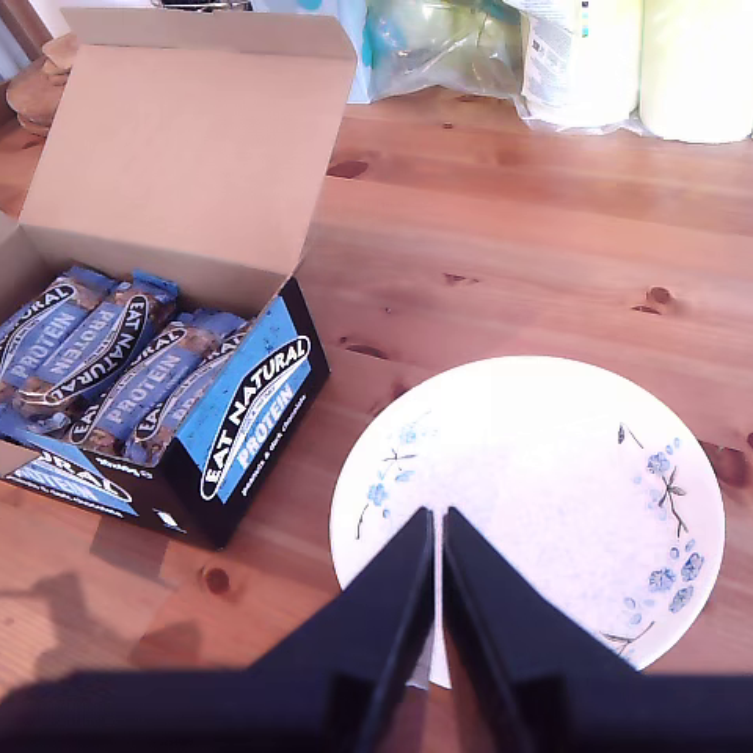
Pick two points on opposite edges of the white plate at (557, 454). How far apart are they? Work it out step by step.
Physical size ≈ 19.1 cm
Edge pixels: (331, 536), (720, 498)
Size in the image = √((720 - 331)² + (536 - 498)²) = 391 px
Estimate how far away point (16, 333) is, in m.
0.456
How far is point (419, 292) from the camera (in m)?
0.526
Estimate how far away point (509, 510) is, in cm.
38.7
